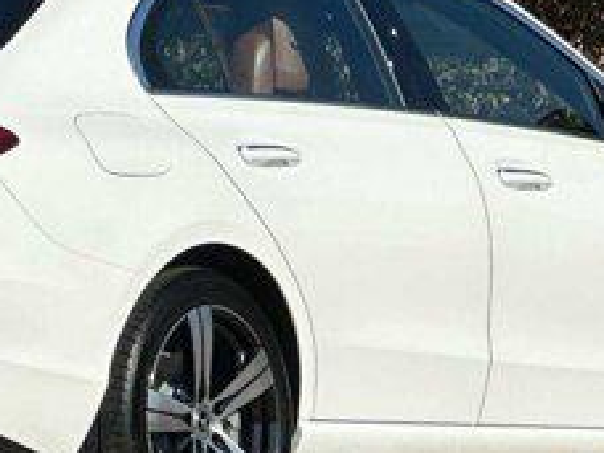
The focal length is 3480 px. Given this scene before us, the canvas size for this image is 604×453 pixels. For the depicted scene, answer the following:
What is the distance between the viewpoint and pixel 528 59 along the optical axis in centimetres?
994

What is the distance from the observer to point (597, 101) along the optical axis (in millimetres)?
10056

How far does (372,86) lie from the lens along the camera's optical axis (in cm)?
918

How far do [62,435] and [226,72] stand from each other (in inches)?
48.0

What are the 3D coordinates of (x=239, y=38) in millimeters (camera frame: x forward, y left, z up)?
(8809, 157, 476)

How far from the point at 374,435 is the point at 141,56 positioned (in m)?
1.22

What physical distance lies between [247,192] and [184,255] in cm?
23

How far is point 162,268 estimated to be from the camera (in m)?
8.20

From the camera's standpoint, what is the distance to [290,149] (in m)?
8.60

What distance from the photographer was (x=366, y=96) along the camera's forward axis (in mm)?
9138

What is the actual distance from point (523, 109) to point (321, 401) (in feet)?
4.72

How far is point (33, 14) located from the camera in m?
8.23

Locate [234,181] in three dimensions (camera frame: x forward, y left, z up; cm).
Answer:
(838, 16, 11)

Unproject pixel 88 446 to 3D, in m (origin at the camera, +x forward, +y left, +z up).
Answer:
(7.99, 0.49, -0.51)

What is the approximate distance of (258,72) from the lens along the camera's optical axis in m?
8.79

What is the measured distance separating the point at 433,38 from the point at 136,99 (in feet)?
4.92

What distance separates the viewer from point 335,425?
8.76 meters

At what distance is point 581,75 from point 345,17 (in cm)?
113
